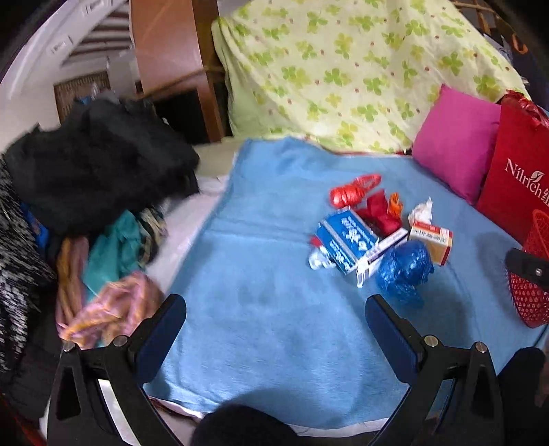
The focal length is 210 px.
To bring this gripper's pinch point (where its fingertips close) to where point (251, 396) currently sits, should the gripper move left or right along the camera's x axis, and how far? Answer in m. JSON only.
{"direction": "left", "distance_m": 0.028}

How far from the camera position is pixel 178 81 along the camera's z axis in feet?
2.385

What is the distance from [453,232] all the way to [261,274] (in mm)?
475

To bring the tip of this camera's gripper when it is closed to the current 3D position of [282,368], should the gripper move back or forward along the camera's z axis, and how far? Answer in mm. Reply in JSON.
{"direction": "forward", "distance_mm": 102}

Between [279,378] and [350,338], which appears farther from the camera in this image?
[350,338]

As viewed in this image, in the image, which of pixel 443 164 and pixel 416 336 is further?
pixel 443 164

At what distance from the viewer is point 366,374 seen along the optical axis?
201 millimetres

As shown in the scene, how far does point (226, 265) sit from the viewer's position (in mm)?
386

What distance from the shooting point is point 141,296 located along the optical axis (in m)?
0.272

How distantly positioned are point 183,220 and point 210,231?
5.13 inches

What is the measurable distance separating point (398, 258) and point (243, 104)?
1016 mm

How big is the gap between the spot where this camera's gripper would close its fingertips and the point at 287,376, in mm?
173

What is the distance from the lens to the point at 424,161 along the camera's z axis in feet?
1.895

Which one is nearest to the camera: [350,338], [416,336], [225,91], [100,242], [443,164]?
[416,336]

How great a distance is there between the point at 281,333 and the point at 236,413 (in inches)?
5.09

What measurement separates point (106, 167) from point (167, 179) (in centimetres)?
21.1

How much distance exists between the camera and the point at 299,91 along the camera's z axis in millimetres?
829

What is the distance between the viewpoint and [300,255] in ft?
1.282

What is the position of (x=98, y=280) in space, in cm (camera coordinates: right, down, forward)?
(-33.6, 8.7, 29.3)

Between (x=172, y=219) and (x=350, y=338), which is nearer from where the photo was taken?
(x=350, y=338)

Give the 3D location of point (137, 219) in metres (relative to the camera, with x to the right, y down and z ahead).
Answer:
(-0.351, -0.040, 0.460)

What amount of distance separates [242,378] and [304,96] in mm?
1062

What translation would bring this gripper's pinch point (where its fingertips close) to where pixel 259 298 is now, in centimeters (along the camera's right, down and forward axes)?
(-2.3, 6.5, 19.0)

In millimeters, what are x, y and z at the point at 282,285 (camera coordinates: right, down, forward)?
(14, 83, 337)

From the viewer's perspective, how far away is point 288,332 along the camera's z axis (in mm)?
270

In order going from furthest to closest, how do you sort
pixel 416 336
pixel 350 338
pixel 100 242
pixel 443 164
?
pixel 443 164, pixel 100 242, pixel 350 338, pixel 416 336

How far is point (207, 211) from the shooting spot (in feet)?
1.872
